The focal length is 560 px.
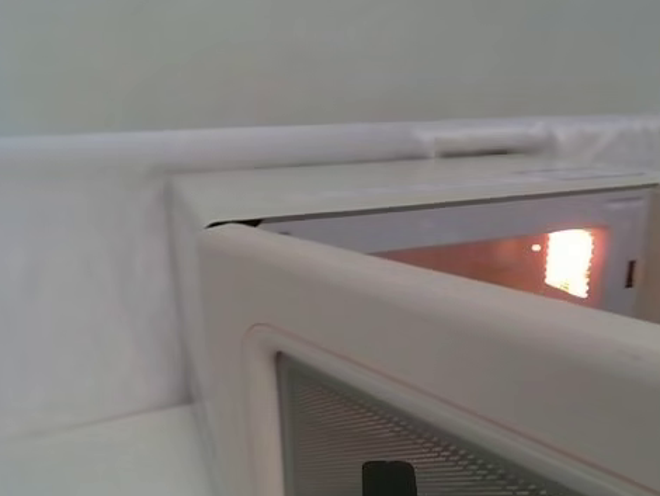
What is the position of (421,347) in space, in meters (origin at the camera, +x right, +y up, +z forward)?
(0.034, -0.036, 0.201)

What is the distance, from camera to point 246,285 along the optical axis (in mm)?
283

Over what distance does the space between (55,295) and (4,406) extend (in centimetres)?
12.5

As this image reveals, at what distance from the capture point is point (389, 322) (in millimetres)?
210

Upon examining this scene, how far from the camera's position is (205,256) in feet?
1.01

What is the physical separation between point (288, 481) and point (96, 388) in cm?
35.1

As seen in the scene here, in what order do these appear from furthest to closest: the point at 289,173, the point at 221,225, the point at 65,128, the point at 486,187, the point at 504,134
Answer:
the point at 504,134 > the point at 65,128 > the point at 289,173 > the point at 486,187 > the point at 221,225

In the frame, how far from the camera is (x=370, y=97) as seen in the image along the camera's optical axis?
0.73 meters

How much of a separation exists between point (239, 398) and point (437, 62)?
0.59 m

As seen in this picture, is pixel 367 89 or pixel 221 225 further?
pixel 367 89

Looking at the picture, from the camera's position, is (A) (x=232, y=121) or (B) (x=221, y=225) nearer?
(B) (x=221, y=225)

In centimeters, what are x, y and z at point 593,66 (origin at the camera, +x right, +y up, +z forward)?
(41.6, 28.7, 87.4)

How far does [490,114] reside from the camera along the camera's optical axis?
81.1 cm

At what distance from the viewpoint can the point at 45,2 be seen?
1.899 feet

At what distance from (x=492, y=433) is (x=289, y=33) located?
59.7 cm

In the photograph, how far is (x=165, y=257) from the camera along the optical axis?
0.58 metres

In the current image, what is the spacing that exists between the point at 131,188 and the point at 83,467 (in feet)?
0.88

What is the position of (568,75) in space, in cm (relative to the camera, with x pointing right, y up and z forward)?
(36.8, 26.7, 85.7)

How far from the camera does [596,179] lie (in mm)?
441

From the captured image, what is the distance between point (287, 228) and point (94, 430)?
39.5cm

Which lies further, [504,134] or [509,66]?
[509,66]

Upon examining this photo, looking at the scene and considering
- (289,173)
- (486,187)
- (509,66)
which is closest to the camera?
(486,187)

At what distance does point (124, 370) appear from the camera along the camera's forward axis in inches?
23.32
